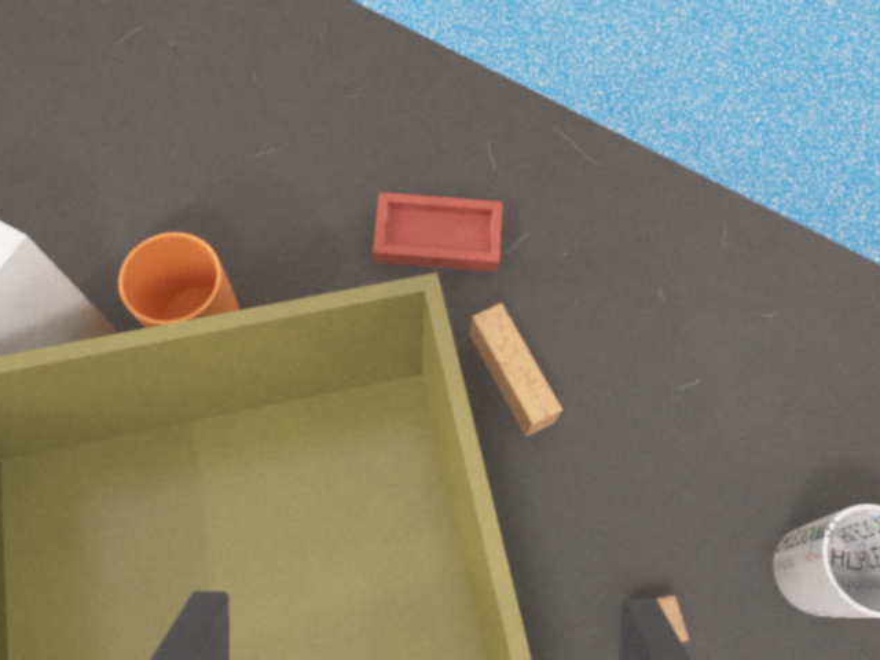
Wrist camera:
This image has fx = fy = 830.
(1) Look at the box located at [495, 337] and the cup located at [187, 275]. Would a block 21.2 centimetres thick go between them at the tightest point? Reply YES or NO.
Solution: NO
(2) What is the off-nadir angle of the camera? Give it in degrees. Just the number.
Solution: 21
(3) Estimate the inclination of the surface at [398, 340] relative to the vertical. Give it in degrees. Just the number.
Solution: 0
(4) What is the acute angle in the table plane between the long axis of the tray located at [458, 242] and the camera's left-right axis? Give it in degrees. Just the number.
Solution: 4
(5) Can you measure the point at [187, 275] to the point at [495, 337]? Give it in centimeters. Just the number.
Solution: 17.6
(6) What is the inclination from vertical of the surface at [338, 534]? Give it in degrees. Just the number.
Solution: 90
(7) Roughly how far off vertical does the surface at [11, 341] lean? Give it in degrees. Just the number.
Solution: 0
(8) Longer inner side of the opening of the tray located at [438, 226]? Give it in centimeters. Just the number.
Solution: 6.2
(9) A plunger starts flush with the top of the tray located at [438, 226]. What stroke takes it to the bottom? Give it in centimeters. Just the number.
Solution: 0.8
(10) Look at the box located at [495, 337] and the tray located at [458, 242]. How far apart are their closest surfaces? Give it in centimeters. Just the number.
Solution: 3.2
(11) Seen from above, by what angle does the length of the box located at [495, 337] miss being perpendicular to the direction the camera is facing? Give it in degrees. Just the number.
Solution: 63
